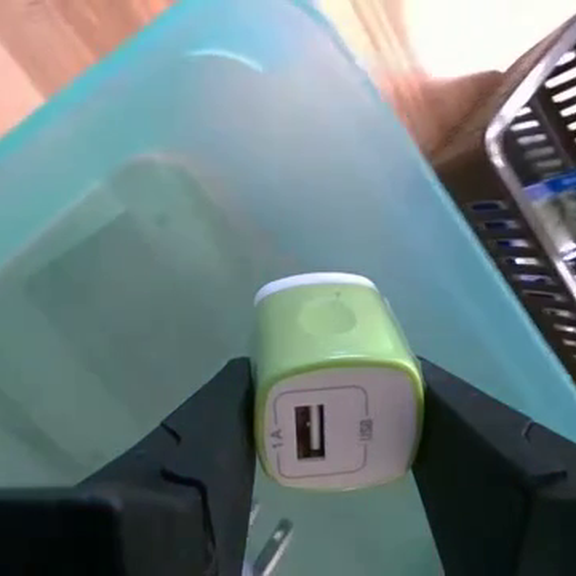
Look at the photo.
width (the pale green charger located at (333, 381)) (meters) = 0.028
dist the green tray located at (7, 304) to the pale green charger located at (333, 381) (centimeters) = 8.4
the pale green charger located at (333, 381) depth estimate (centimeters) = 8.5
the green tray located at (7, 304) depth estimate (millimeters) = 123
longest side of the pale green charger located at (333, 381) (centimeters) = 4.1
